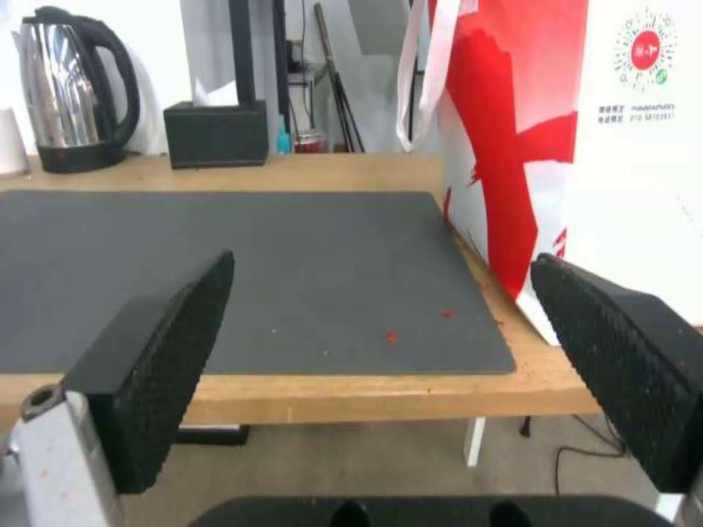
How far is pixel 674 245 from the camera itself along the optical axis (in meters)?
0.298

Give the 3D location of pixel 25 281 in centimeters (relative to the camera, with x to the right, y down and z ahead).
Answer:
(-37.7, 1.6, 39.9)

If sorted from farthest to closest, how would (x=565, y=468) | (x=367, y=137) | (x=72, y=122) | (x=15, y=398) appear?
1. (x=367, y=137)
2. (x=565, y=468)
3. (x=72, y=122)
4. (x=15, y=398)

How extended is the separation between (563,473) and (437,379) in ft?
3.962

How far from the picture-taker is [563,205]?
0.290m

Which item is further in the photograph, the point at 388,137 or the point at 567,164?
the point at 388,137

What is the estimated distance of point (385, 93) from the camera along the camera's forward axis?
3.089 metres

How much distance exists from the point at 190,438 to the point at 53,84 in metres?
0.893

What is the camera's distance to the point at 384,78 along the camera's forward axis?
10.033ft

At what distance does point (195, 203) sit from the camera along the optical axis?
23.91 inches

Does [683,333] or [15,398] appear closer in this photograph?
[683,333]

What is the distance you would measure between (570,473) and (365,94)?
2.592 metres

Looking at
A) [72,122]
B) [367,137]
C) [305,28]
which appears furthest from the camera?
[367,137]

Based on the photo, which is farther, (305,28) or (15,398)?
(305,28)

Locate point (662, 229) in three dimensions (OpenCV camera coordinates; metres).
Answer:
(0.259, -0.021, 0.293)

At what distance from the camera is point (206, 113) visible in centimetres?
75.0

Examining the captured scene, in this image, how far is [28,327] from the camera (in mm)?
335

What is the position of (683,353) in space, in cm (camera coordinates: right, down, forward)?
(6.6, 1.4, 7.0)

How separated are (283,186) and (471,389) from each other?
50.6 centimetres

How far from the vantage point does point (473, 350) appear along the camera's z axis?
0.317 metres

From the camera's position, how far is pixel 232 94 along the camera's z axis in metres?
0.804

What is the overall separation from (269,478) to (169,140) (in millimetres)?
815

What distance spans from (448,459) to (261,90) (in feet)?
3.623
